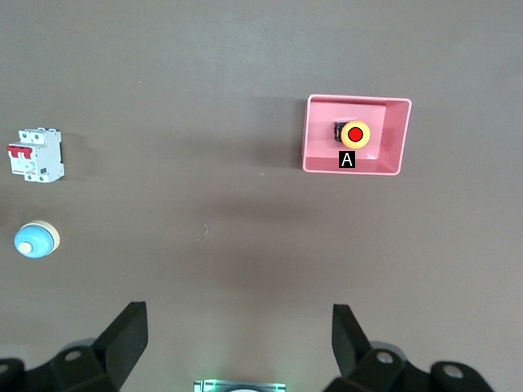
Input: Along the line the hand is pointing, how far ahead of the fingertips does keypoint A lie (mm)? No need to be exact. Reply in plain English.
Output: Keypoint A is 280 millimeters ahead.
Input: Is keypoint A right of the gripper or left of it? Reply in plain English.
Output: Easy: right.
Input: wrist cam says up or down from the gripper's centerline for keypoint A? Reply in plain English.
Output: Needs to go up.
